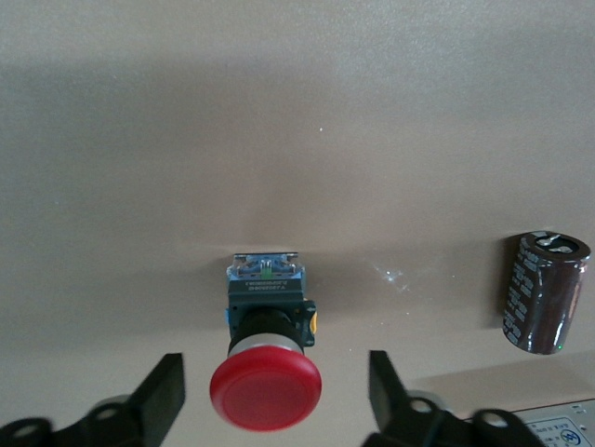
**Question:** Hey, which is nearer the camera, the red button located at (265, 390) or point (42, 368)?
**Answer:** The red button located at (265, 390)

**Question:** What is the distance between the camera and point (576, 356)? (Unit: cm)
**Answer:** Around 23.4cm

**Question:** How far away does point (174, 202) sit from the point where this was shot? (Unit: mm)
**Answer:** Around 167mm

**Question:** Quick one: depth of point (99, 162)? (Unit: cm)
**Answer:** Around 15.6cm

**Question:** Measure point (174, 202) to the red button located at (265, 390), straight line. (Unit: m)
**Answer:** Around 0.094m

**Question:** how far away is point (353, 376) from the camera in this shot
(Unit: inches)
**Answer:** Around 8.8in

